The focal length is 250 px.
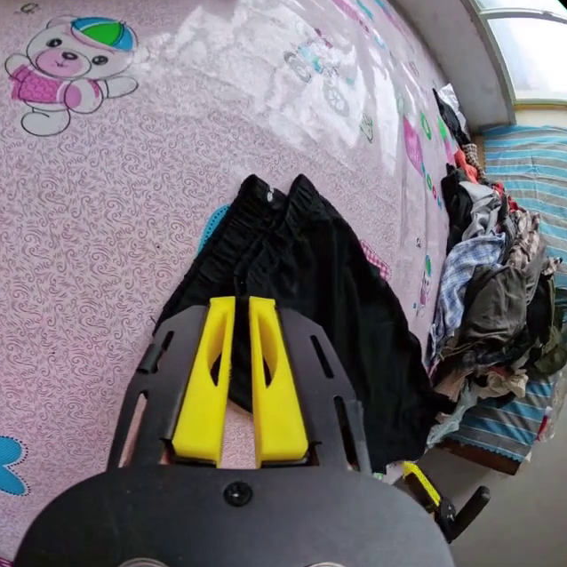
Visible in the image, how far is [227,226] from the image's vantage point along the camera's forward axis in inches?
9.79

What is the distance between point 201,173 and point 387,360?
1.586 ft

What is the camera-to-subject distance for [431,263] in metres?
0.721

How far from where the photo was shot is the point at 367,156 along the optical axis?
44.0 centimetres

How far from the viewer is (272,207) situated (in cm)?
28.0

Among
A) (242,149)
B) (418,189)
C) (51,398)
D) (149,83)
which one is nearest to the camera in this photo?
(51,398)

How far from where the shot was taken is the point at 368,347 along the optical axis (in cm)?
44.4

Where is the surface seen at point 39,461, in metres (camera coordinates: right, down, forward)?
(-0.229, 0.176, 0.123)

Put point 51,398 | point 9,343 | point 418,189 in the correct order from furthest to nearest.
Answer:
1. point 418,189
2. point 51,398
3. point 9,343

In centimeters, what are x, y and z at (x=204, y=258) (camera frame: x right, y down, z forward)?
(-7.6, -2.6, 23.6)

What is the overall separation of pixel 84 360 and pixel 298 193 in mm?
294

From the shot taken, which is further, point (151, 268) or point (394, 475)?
point (394, 475)

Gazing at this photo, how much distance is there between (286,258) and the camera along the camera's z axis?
0.300 meters

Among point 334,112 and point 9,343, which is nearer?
point 9,343

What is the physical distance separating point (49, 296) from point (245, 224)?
0.666 ft

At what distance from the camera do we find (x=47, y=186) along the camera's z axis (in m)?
0.136

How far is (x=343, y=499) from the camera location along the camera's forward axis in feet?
0.146

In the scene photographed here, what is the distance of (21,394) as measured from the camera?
121 mm

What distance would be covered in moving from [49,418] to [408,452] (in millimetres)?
1057

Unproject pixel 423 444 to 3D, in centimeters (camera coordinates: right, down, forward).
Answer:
(62.6, 64.1, 84.6)

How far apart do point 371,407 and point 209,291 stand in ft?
1.427

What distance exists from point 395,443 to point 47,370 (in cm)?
89.3

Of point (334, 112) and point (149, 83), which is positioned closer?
point (149, 83)
